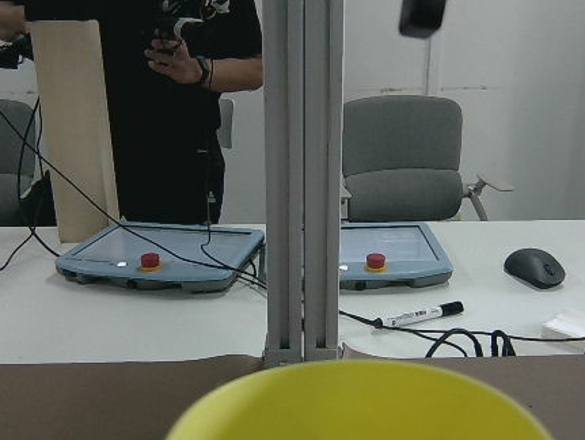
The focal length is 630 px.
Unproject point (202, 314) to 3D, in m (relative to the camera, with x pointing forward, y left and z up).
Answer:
(0.911, 0.129, -0.136)

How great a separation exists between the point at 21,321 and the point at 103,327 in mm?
129

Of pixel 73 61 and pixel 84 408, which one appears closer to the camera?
pixel 84 408

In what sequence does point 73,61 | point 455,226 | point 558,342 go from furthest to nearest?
point 455,226 > point 73,61 > point 558,342

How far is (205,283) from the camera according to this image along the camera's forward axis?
0.964 m

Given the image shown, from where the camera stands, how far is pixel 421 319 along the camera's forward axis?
2.917 feet

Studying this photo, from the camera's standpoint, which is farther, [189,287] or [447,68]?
[447,68]

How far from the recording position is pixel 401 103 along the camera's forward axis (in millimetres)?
2164

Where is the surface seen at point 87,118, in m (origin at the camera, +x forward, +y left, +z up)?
(1.150, 0.370, 0.183)

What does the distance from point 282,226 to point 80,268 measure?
1.943 feet

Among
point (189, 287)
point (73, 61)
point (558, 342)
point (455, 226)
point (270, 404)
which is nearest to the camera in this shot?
point (270, 404)

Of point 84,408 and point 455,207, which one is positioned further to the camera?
point 455,207

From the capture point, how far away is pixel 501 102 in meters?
2.542

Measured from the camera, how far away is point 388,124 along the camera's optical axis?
2169mm

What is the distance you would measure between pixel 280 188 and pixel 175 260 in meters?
0.559

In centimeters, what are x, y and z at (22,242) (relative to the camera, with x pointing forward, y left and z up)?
(120.4, 51.0, -4.2)

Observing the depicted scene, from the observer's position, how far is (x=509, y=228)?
4.137 feet

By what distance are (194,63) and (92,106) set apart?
0.269 metres

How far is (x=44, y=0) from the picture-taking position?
3.537 ft

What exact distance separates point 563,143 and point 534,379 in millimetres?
2279

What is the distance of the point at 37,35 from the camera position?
43.32 inches

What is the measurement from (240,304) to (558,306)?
1.548ft

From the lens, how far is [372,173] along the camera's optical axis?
2.183m
